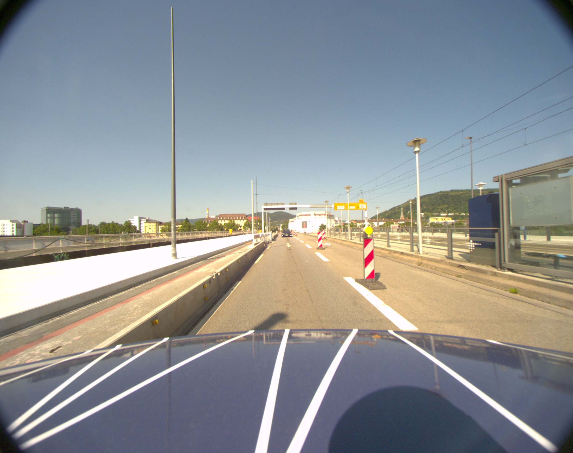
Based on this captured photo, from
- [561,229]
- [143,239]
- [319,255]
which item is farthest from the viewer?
[143,239]

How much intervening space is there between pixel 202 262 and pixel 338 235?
16.2m

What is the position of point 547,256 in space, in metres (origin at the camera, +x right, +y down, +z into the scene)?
(10.89, 1.14, 8.44)

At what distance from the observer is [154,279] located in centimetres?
700

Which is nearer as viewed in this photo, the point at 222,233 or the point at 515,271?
the point at 515,271

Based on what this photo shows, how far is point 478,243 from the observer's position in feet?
18.5

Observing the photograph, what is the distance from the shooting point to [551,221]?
12.7 feet

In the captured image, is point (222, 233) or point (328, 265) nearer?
point (328, 265)

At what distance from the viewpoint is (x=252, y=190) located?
112ft

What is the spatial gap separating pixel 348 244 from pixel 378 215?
21.8m

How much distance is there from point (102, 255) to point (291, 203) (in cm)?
4653

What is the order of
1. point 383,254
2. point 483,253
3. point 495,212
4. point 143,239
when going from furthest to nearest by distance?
point 143,239 → point 383,254 → point 483,253 → point 495,212

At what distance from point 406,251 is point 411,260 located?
189cm

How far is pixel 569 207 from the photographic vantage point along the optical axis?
3657 mm

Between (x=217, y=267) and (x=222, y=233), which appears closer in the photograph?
(x=217, y=267)

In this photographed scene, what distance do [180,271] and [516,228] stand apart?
1070 cm

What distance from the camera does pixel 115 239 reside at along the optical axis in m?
12.5

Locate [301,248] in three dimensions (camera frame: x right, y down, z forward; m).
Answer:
(1.08, 1.50, 15.53)

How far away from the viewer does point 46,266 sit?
8892mm

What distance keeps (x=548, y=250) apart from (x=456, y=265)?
8916 millimetres

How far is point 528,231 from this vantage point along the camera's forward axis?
14.1 ft

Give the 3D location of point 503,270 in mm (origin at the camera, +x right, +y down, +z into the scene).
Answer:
(5091, 985, 4756)

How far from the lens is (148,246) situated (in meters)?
15.4
